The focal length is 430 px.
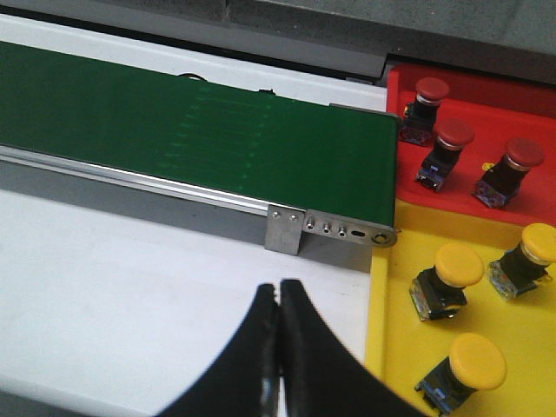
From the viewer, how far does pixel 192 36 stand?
2.057 feet

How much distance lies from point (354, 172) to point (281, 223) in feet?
0.279

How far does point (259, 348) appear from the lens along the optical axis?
0.263 ft

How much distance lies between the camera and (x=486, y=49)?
0.529m

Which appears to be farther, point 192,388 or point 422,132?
point 422,132

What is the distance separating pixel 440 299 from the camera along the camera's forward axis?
357mm

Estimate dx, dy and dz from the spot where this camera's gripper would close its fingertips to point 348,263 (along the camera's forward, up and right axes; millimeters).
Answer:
(303, -32, 69)

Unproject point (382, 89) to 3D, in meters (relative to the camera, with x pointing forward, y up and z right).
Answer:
(0.608, 0.154, 0.152)

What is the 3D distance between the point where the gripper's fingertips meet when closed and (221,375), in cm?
4.7

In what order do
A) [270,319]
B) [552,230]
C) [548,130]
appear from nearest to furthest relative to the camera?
[270,319] → [552,230] → [548,130]

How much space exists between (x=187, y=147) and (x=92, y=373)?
207mm

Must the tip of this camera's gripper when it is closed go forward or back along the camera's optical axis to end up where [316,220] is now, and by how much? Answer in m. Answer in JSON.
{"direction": "forward", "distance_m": 0.254}

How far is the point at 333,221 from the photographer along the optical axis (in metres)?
0.367

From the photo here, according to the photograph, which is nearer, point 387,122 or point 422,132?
point 387,122

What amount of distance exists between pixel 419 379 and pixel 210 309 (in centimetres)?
18.3

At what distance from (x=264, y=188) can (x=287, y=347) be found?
29.8 cm

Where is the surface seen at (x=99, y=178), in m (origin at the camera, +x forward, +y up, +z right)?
(0.391, 0.018, -0.160)

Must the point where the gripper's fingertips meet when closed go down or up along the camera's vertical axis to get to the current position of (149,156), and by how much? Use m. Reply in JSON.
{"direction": "up", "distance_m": 0.070}

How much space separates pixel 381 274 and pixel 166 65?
1.392 ft

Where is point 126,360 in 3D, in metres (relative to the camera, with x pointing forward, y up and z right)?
(0.347, -0.130, -0.120)

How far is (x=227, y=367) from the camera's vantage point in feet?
0.244

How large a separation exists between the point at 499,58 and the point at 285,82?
272mm

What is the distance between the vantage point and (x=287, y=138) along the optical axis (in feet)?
1.394

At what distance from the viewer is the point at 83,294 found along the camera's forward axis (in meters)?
0.380

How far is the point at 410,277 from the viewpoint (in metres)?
0.411

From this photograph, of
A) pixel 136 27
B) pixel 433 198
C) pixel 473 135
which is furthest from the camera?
pixel 136 27

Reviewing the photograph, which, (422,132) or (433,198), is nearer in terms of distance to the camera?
(433,198)
